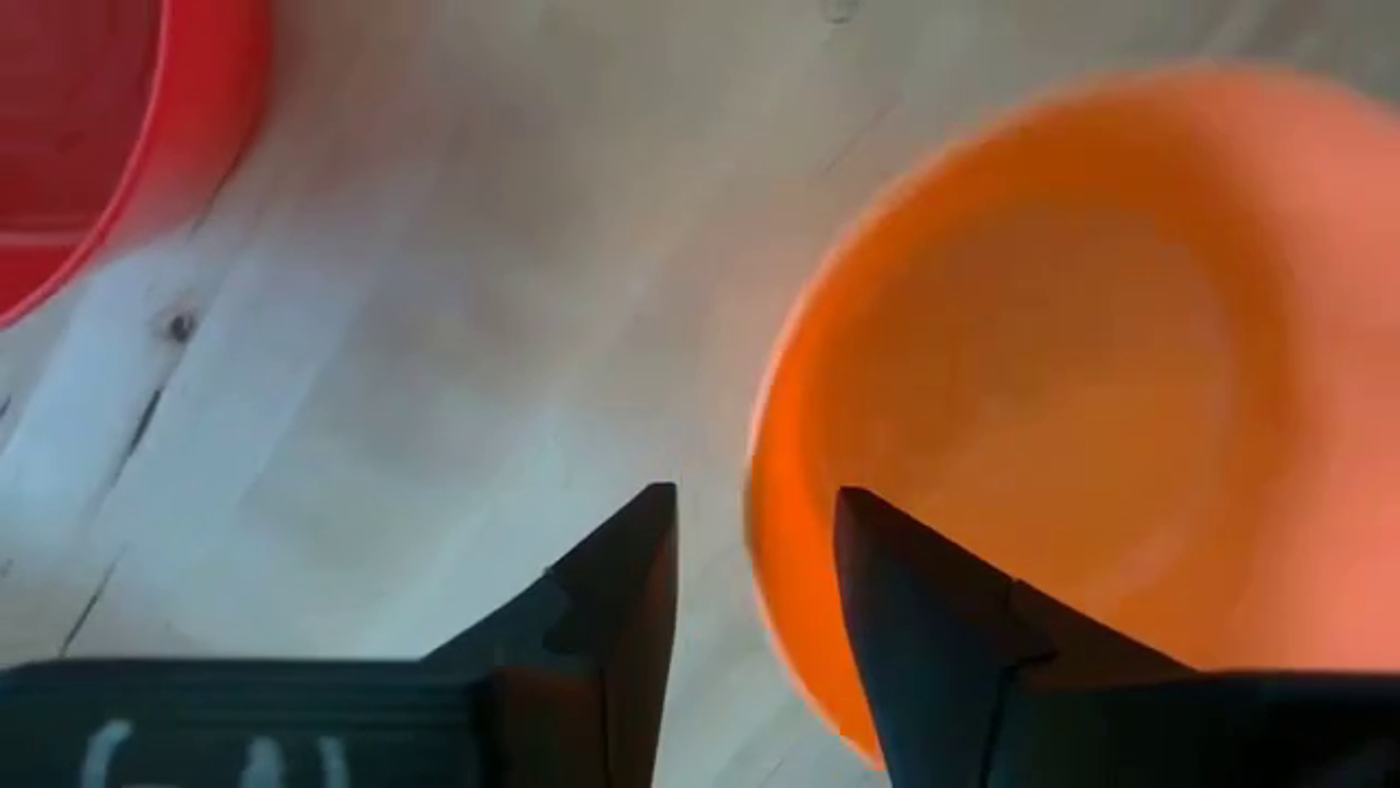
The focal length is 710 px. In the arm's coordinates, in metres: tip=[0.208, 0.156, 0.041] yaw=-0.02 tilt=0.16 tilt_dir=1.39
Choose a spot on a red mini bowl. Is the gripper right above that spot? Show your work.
Red mini bowl: pixel (88, 132)
Spot straight below the gripper: (752, 462)
Error right in the image ≈ -0.122 m
Error up in the image ≈ 0.065 m
Image right, in the arm's axes = (cos(yaw), sin(yaw)) = (cos(-0.02), sin(-0.02)) = (1.000, -0.020)
Image up, in the arm's axes = (-sin(yaw), cos(yaw)) = (0.020, 1.000)
Move = error right · image right + error up · image up = -0.122 · (1.000, -0.020) + 0.065 · (0.020, 1.000) = (-0.121, 0.067) m
Goal = tip + move = (0.208, 0.156) + (-0.121, 0.067) = (0.087, 0.223) m
Distance to move = √((-0.121)² + 0.067²) = 0.138 m
Lined up (within 0.02 m)? 0.138 ≥ 0.02, so no
